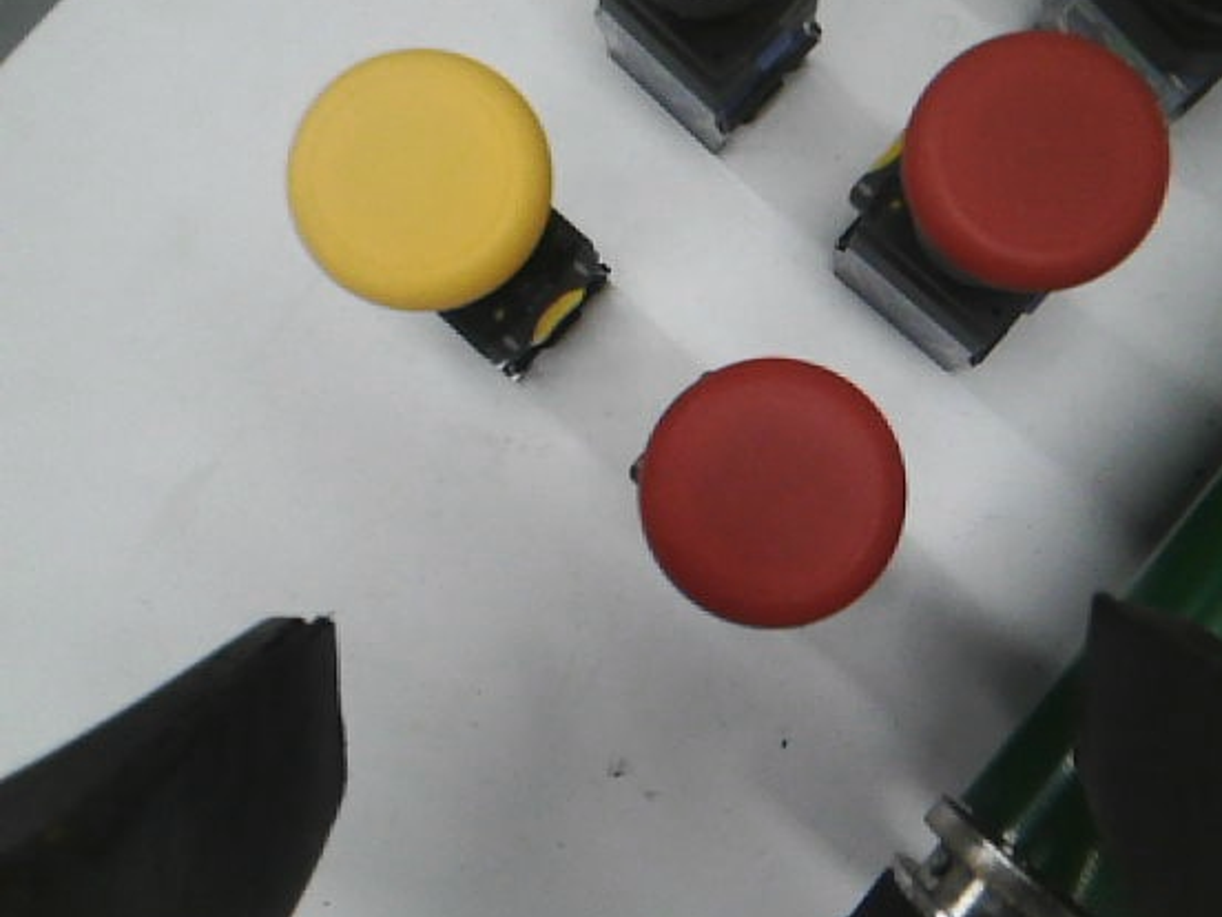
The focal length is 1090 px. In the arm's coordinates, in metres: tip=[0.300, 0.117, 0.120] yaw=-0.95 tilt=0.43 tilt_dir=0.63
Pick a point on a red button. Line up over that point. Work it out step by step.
Red button: pixel (769, 470)
Spot straight below the gripper: (693, 633)
Gap right in the picture ~ 0.009 m
Gap up in the picture ~ 0.032 m
Picture right, in the arm's axes = (cos(yaw), sin(yaw)) = (cos(-0.95), sin(-0.95)) = (0.582, -0.813)
Picture up, in the arm's axes = (-sin(yaw), cos(yaw)) = (0.813, 0.582)
Move = gap right * picture right + gap up * picture up = 0.009 * (0.582, -0.813) + 0.032 * (0.813, 0.582) = (0.031, 0.011) m
Target = tip + move = (0.300, 0.117) + (0.031, 0.011) = (0.331, 0.128) m
Length of the move = sqrt(0.031**2 + 0.011**2) = 0.033 m
Lined up before moving (within 0.02 m)? 0.033 >= 0.02, so no
